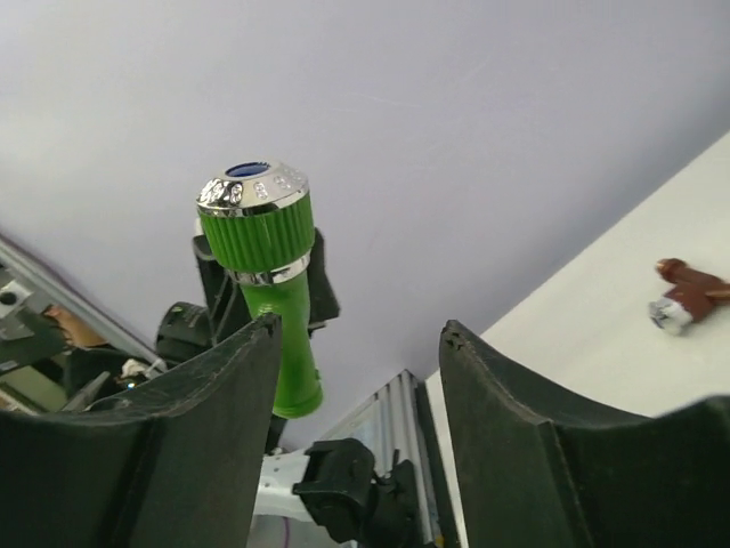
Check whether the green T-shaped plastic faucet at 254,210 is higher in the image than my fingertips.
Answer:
yes
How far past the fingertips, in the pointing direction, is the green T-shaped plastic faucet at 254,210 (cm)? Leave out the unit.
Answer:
2.1
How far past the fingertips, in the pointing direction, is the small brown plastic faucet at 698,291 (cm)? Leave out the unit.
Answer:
17.4
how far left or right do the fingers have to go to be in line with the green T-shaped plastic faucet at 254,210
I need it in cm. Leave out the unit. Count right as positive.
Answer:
-3.2
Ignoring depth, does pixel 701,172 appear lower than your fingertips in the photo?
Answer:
no
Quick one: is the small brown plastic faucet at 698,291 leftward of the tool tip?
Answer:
no
